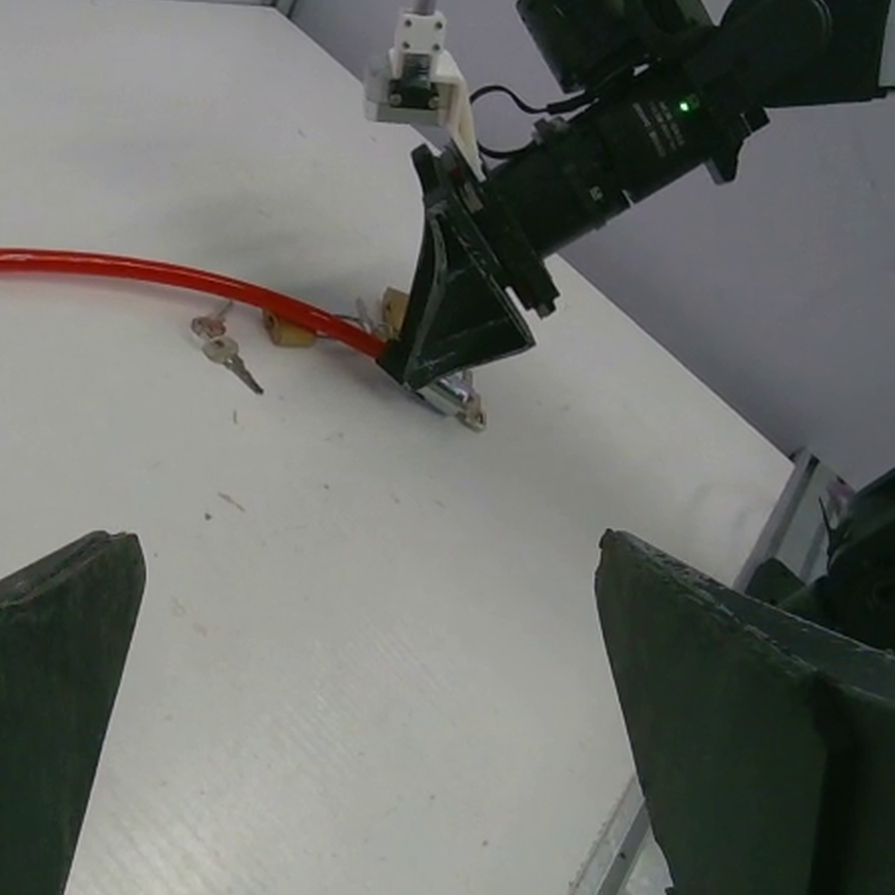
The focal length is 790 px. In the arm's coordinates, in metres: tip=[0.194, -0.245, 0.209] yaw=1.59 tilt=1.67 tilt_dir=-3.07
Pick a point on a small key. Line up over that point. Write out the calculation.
Small key: pixel (223, 347)
Going straight down, the gripper lands at: (125, 861)
Offset right in the image ≈ -0.010 m (as if seen from straight overhead; perspective puts the point's pixel right of the landing spot)
Offset up in the image ≈ 0.272 m
Image right, in the arm's axes = (cos(yaw), sin(yaw)) = (cos(1.59), sin(1.59)) = (-0.019, 1.000)
Image up, in the arm's axes = (-sin(yaw), cos(yaw)) = (-1.000, -0.019)
Move = offset right × image right + offset up × image up = -0.010 × (-0.019, 1.000) + 0.272 × (-1.000, -0.019) = (-0.272, -0.015) m
Goal = tip + move = (0.194, -0.245) + (-0.272, -0.015) = (-0.078, -0.260) m
Distance to move = √((-0.272)² + (-0.015)²) = 0.272 m
Already lined up (within 0.02 m)? 0.272 ≥ 0.02, so no
